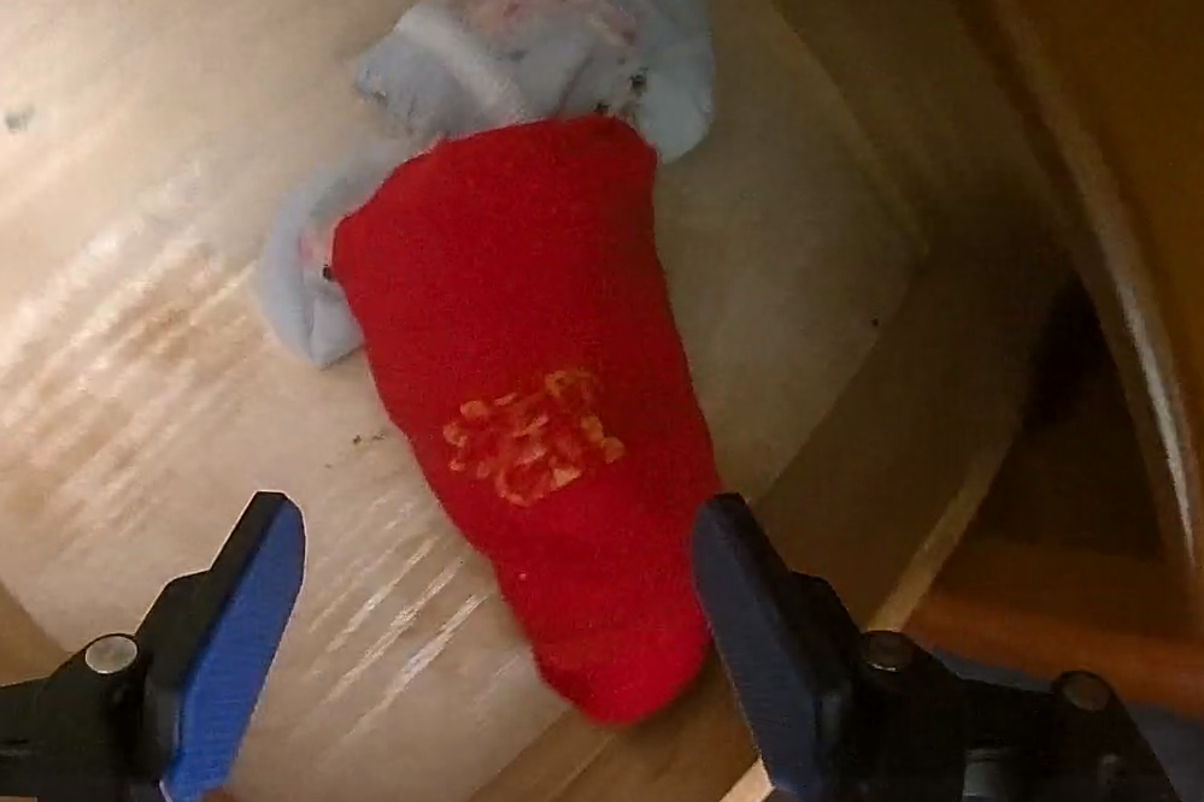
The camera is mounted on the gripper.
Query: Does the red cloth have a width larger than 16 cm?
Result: Nope
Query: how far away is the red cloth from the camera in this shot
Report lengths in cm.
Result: 15.6 cm
